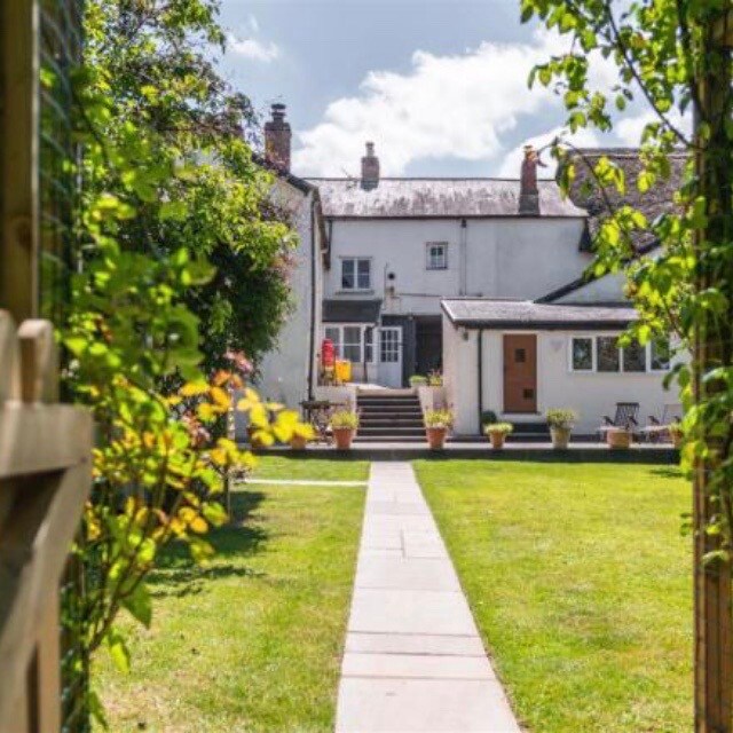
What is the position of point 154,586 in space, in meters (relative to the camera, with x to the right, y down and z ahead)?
(-1.92, 1.99, 8.11)

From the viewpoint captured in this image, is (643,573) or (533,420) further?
(533,420)

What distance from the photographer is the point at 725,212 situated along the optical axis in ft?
10.7

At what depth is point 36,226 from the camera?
5.33 feet

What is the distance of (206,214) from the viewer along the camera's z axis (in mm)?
8734

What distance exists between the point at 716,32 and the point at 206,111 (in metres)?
8.01

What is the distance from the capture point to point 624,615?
7.11 metres

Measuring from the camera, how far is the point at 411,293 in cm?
3681

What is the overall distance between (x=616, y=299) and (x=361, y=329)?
9915 millimetres

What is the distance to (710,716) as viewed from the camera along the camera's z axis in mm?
3461

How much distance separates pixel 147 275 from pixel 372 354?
34.5 metres

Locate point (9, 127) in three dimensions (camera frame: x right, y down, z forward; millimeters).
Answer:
(-638, -427, 1608)

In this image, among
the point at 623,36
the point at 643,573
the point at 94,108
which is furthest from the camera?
the point at 643,573

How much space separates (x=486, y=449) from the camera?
22750 millimetres

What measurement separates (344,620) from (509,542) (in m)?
4.19

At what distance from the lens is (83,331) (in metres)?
2.18

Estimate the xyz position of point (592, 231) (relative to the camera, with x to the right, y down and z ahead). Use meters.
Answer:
(9.05, -5.38, 35.97)

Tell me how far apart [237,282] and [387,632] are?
6.83m

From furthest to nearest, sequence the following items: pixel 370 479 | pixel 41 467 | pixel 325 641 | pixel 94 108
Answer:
pixel 370 479 → pixel 325 641 → pixel 94 108 → pixel 41 467

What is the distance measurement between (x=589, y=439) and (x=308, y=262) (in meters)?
10.5

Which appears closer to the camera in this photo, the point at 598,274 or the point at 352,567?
the point at 598,274

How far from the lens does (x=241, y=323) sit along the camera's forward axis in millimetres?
12336
